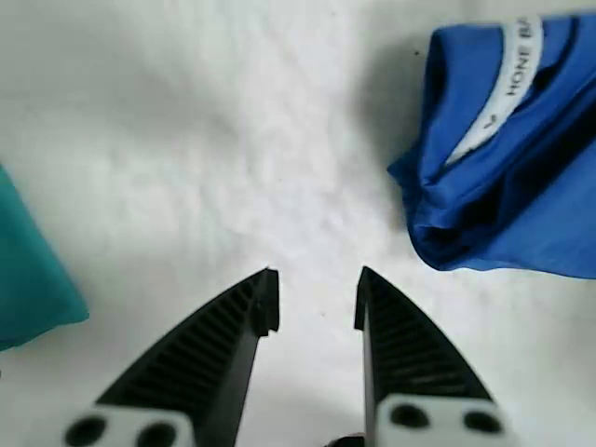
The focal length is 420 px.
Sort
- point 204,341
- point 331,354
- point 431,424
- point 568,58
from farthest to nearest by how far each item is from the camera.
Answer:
point 331,354 → point 568,58 → point 204,341 → point 431,424

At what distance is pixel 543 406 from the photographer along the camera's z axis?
248 millimetres

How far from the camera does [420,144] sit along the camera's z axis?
0.146m

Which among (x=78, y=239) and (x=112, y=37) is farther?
(x=78, y=239)

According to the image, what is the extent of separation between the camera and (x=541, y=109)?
0.452 ft

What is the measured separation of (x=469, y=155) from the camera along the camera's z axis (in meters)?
0.141

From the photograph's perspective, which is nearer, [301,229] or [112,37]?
[112,37]

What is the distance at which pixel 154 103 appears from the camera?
0.145 m

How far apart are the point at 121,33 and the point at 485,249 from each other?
0.471ft

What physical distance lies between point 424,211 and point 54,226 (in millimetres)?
146

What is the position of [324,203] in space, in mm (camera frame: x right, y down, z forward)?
(11, -8, 169)

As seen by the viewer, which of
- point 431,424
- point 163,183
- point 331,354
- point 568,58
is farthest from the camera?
point 331,354

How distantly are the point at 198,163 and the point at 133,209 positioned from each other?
3.4 cm

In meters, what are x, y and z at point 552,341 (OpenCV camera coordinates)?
(0.131, 0.061, 0.218)

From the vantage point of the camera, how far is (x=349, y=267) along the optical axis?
0.186m

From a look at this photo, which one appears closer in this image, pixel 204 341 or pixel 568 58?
pixel 204 341

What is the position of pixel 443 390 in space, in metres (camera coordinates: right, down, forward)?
(0.028, 0.032, 0.082)

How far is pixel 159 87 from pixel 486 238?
128 millimetres

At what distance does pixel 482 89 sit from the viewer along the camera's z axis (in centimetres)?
12.8

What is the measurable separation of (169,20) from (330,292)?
12.6 cm

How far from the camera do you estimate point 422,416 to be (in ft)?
0.247

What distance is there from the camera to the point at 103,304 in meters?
0.192

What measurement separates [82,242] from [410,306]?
0.134 meters
